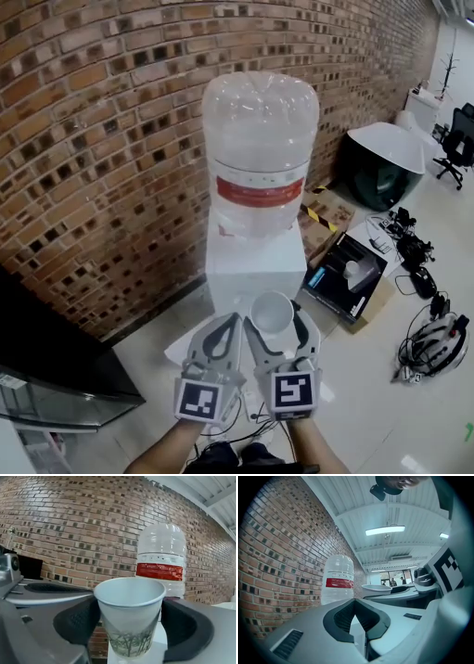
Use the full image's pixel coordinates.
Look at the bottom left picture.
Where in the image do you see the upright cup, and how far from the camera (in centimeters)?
[127,630], 7.5 centimeters

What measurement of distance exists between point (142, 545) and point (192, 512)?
1476 mm

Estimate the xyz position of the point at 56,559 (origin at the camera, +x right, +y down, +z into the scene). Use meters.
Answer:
(-0.518, -0.069, 0.663)

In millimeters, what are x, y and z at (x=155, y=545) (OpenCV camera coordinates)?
(143, -93, 303)

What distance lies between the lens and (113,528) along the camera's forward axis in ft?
2.375

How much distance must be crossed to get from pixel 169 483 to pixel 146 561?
5.115 feet

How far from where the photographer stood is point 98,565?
2.352 ft

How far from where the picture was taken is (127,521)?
740 millimetres

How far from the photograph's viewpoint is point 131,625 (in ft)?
0.235

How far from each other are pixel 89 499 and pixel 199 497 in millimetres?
2250

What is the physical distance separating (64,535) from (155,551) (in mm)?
742

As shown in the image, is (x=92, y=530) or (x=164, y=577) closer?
(x=164, y=577)

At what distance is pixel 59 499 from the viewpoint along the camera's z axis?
0.631 meters

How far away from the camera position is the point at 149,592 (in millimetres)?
99

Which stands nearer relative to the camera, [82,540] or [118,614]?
[118,614]

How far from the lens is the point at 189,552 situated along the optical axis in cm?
86.9

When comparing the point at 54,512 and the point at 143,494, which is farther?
the point at 143,494

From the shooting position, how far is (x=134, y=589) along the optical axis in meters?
0.106
